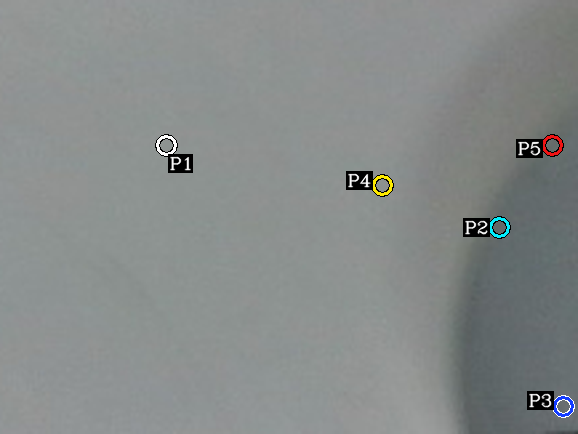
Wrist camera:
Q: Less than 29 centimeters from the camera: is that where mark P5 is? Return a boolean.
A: False
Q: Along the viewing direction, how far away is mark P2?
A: Roughly 36.1 centimeters.
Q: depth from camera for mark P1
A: Roughly 36.1 centimeters.
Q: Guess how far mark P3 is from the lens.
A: It's 36.2 centimeters away.
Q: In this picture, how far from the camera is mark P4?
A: The camera is 36.7 centimeters from mark P4.
